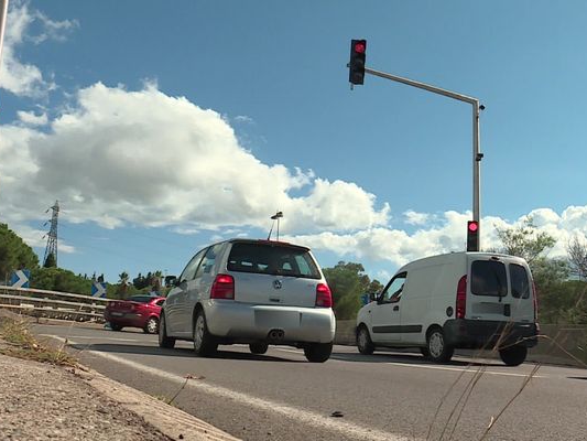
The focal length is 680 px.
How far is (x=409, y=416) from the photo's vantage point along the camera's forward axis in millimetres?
4883

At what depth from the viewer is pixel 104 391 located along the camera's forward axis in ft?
13.8

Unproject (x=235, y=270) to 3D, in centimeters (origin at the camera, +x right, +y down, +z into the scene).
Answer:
(-82, 70, 953)

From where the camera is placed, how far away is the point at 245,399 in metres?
5.37

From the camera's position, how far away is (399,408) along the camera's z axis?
525 cm

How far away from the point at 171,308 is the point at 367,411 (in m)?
6.92

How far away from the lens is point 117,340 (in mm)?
13507

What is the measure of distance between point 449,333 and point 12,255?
57.1 metres

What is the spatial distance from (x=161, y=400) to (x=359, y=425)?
1345 millimetres

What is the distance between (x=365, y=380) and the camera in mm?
7269

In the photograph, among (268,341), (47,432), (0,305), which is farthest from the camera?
(0,305)

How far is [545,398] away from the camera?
6326 millimetres

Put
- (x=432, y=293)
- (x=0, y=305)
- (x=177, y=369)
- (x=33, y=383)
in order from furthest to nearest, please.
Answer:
(x=0, y=305) > (x=432, y=293) > (x=177, y=369) > (x=33, y=383)

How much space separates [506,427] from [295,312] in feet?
16.9

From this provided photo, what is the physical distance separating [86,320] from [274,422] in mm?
26459

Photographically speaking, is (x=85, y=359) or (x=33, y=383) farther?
(x=85, y=359)

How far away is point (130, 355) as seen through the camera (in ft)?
30.2

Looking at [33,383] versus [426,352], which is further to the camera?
[426,352]

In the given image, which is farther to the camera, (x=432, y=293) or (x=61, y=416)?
(x=432, y=293)

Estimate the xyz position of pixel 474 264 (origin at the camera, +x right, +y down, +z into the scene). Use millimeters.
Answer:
(3185, 768, 12077)

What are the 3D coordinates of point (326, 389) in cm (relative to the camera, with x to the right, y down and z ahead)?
(30, 156, 630)

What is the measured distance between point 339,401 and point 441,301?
285 inches

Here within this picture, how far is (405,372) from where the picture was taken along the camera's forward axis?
875cm
